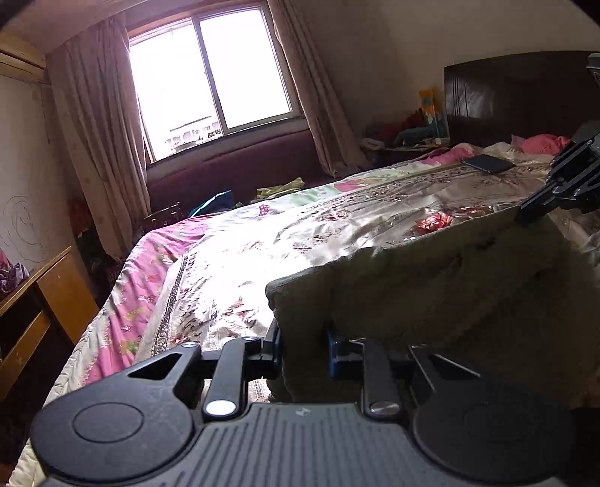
### What is the depth value of the surface at <418, 257>? (Unit: meters)
~0.17 m

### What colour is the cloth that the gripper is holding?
Dark greyish green

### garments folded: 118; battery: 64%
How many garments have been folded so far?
118 garments

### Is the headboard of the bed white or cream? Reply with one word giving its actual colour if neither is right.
Black

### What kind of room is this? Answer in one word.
Bedroom

### Are the camera and the surface at <414, 132> less than 0.8 m apart? Return a boolean.
False

### is the camera less than 0.2 m away from the spot near <431, 284>
Return a boolean.
True

